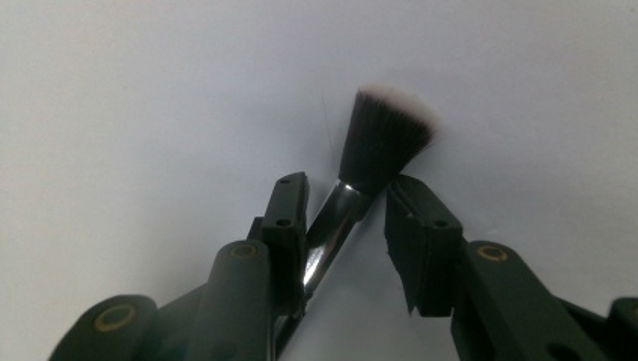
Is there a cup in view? No, there isn't.
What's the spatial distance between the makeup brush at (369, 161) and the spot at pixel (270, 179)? 4.3 centimetres
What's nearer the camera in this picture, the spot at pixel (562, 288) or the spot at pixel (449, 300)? The spot at pixel (449, 300)
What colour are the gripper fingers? Black
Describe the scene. A makeup brush with dark, pale-tipped bristles and a shiny metal ferrule lies on a plain, light surface. Two black gripper fingers reach in from the bottom of the view, one on either side of the brush.
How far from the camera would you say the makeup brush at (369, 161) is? 8.3 centimetres
